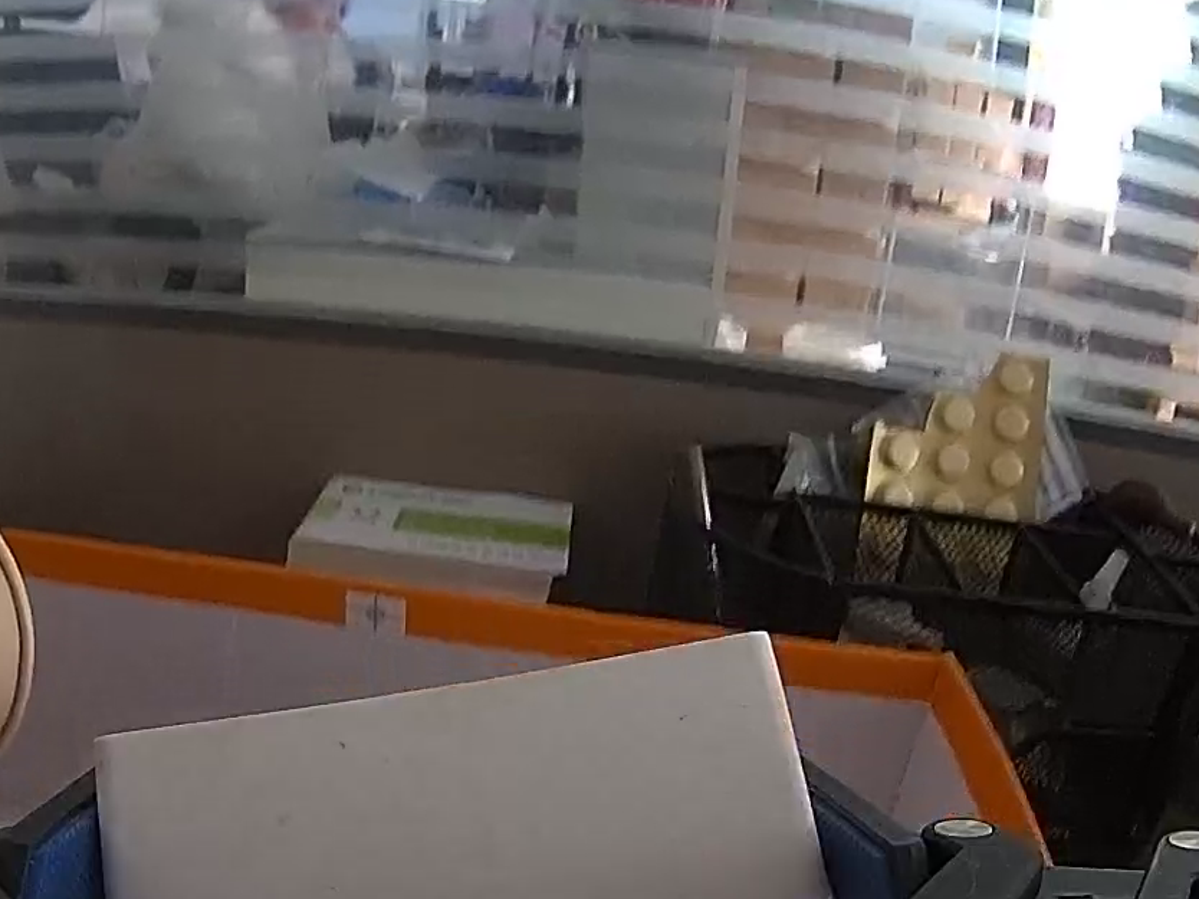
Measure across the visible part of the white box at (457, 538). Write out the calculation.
True size: about 9.2 cm
Edge pixels: (305, 518), (567, 554)
Size in pixels = sqrt((567 - 305)^2 + (554 - 518)^2) = 264 px
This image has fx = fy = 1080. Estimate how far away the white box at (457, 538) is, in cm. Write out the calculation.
Depth = focal length * true size / size in pixels = 1080 * 9.2 / 264 = 37.6 cm
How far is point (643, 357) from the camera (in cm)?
37.1
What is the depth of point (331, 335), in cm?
38.2
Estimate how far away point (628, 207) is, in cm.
35.7
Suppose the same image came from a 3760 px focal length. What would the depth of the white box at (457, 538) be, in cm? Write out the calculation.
Depth = focal length * true size / size in pixels = 3760 * 9.2 / 264 = 131.0 cm
